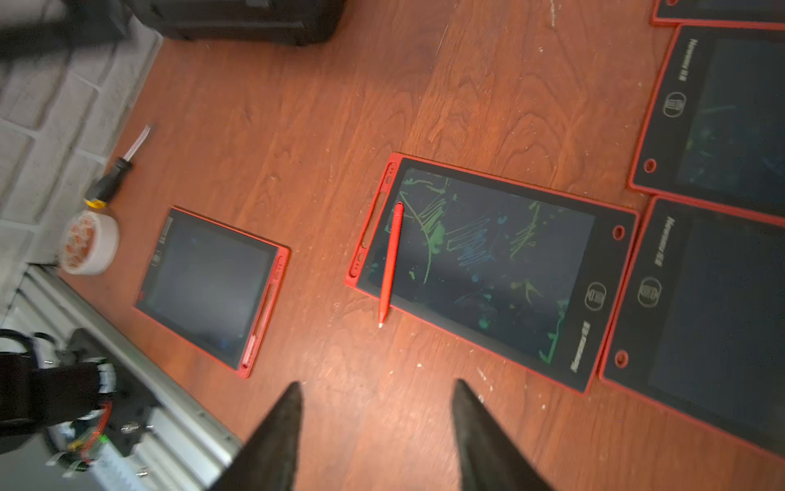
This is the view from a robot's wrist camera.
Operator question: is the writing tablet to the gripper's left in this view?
No
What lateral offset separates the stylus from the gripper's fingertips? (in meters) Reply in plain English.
That's 0.005 m to the right.
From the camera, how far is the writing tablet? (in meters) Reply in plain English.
Somewhere near 0.250 m.
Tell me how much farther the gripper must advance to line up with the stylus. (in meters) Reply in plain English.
Roughly 0.176 m ahead of the tips.
